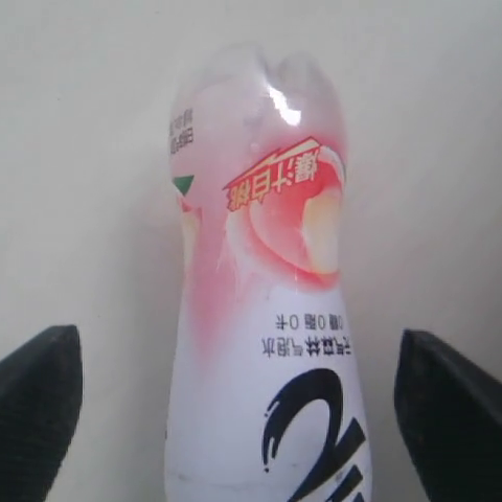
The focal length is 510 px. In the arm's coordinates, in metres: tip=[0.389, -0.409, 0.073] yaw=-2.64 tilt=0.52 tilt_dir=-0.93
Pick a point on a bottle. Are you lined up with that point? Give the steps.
Bottle: at (268, 426)
Where the gripper would land: (253, 354)
Error right in the picture ≈ 0.003 m
Error up in the picture ≈ -0.019 m
Picture right, in the arm's axes = (cos(yaw), sin(yaw)) = (cos(-2.64), sin(-2.64)) = (-0.877, -0.481)
Picture up, in the arm's axes = (-sin(yaw), cos(yaw)) = (0.481, -0.877)
Move = error right · picture right + error up · picture up = 0.003 · (-0.877, -0.481) + (-0.019) · (0.481, -0.877) = (-0.012, 0.015) m
New position = tip + move = (0.389, -0.409) + (-0.012, 0.015) = (0.377, -0.394) m
Length of the move = √((-0.012)² + 0.015²) = 0.019 m
Lined up (within 0.02 m)? 0.019 < 0.02, so yes
